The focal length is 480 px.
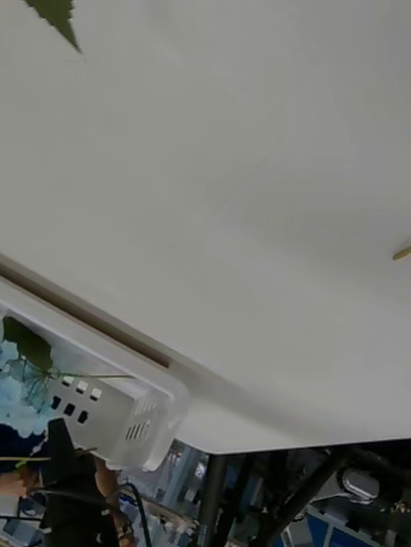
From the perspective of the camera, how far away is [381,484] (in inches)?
93.51

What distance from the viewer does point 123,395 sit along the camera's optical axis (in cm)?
75.6

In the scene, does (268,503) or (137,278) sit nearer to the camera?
(137,278)

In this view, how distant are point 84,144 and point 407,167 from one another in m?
0.19

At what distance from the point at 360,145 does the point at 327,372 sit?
0.26m

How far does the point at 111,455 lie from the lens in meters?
0.72

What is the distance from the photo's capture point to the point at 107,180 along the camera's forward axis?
1.055 feet

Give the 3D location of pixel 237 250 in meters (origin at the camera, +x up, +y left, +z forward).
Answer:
(0.015, -0.021, 0.330)

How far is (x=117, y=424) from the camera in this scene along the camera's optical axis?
73.9 centimetres

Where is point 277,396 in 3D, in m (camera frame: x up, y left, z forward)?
(-0.139, -0.080, 0.536)

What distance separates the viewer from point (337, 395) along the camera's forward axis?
465mm

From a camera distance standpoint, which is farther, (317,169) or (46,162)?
(46,162)

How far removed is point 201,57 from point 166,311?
0.28 m

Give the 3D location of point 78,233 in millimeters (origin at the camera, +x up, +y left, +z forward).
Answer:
(33, 106, 400)

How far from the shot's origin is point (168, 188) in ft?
1.00

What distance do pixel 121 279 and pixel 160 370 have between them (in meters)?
0.15

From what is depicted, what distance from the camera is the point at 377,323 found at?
336mm

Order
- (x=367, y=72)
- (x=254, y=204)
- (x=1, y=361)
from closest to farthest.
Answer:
(x=367, y=72) < (x=254, y=204) < (x=1, y=361)

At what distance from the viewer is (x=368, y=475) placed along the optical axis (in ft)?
7.60

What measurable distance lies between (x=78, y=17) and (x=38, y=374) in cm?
50.9

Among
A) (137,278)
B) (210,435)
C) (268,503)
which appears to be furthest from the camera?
(268,503)

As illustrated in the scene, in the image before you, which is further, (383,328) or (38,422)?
(38,422)

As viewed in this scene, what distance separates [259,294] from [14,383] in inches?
14.72
